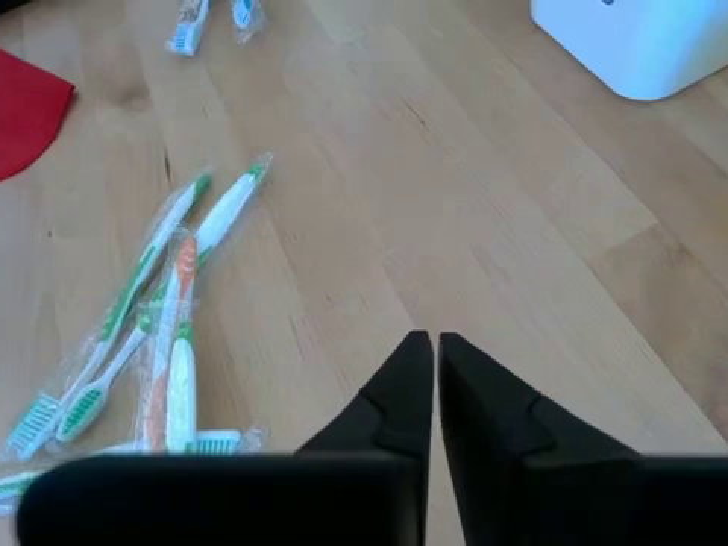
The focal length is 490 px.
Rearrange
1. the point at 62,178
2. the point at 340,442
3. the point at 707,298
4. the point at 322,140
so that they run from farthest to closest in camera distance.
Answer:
the point at 62,178 > the point at 322,140 > the point at 707,298 > the point at 340,442

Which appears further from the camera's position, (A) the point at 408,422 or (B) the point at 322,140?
(B) the point at 322,140

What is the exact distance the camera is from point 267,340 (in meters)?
0.267

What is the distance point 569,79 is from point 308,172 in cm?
17.8

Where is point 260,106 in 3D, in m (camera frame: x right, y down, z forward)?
(-0.073, -0.118, 0.353)

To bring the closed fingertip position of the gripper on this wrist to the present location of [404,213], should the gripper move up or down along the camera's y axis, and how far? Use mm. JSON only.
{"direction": "up", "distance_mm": 53}

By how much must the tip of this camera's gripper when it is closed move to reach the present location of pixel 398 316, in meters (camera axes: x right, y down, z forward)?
(0.002, 0.004, 0.149)

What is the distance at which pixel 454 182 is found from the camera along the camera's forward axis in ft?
0.948

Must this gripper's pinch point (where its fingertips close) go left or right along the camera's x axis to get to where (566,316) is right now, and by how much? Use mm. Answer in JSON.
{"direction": "right", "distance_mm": 84}

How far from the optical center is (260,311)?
277 millimetres

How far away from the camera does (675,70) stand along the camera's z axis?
26.3cm

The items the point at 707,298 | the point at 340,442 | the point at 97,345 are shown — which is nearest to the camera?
the point at 340,442

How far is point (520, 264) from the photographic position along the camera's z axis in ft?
0.842

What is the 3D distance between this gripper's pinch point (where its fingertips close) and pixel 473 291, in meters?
0.152

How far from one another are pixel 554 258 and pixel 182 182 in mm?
241

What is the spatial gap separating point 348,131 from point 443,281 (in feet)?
0.421

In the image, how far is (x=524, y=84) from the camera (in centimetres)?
31.3

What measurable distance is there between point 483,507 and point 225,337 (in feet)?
0.722

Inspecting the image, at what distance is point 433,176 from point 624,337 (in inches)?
5.45

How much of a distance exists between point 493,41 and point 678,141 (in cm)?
14.1

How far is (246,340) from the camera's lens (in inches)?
10.63

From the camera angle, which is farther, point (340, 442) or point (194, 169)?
point (194, 169)

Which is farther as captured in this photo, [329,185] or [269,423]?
[329,185]

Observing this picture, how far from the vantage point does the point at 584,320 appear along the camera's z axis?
0.236 meters

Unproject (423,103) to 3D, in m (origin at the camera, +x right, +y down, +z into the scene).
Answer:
(0.040, -0.112, 0.323)

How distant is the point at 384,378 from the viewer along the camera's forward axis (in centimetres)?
8.0

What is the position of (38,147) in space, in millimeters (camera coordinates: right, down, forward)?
(-243, -94, 380)
